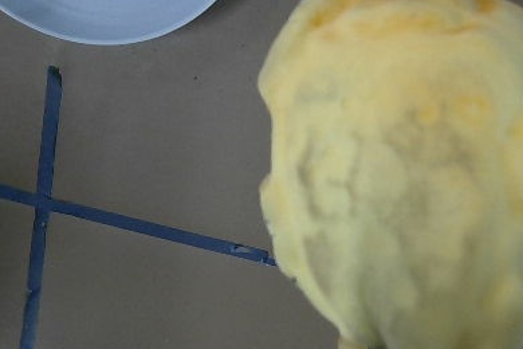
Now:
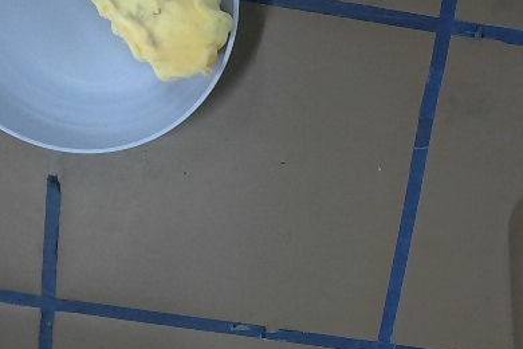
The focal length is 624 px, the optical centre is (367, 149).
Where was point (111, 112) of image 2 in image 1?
[120, 2]
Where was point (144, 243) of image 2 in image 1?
[146, 150]
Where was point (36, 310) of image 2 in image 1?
[31, 209]
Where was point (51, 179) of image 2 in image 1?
[52, 70]
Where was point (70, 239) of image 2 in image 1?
[69, 137]
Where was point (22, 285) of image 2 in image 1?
[17, 180]
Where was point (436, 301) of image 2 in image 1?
hidden
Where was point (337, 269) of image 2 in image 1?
hidden
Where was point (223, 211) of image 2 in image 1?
[233, 124]
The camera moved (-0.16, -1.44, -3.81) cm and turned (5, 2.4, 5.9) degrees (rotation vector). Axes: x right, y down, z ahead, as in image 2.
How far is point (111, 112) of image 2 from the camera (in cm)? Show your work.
In image 1: (120, 2)
Lens distortion: small
With the camera's turn undone = (120, 2) rotated by (-5, -2.4, -5.9) degrees = (82, 84)
Parallax in x = 82 - 111 = -29 px
Pixels from centre = 82 - 367 = -285 px
Depth = (focal length * move right - pixels from centre * move ahead) / parallax = (624 * (-0.16) - (-285) * (-3.81)) / (-29) = (-99.84 - 1085.85) / (-29) = -1185.69 / (-29) = 40.9 cm
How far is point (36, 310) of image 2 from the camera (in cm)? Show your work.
In image 1: (31, 209)
Lens distortion: small
With the camera's turn undone = (31, 209) rotated by (-5, -2.4, -5.9) degrees = (2, 304)
Parallax in x = 2 - 36 = -34 px
Pixels from centre = 2 - 367 = -365 px
Depth = (focal length * move right - pixels from centre * move ahead) / parallax = (624 * (-0.16) - (-365) * (-3.81)) / (-34) = (-99.84 - 1390.65) / (-34) = -1490.49 / (-34) = 43.8 cm
